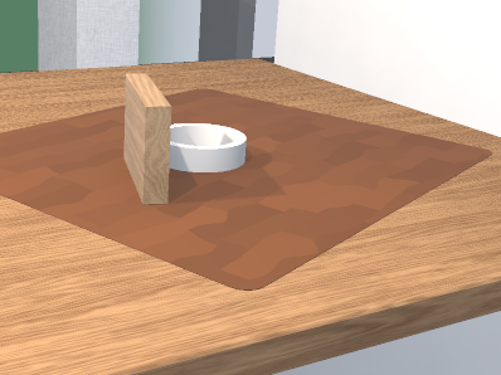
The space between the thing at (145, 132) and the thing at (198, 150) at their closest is 0.008 m.
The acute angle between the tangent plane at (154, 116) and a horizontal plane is 90 deg.
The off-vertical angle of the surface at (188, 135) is 0 deg.
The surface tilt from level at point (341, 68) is 90 deg.
